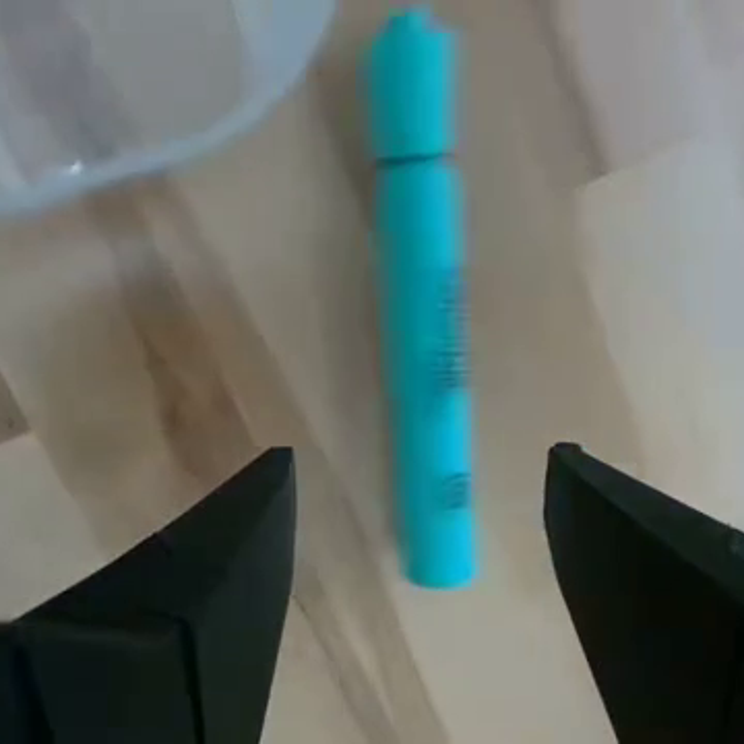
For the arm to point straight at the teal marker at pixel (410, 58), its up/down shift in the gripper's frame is 6.6 centimetres up.
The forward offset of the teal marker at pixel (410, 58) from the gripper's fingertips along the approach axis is 5.2 centimetres.
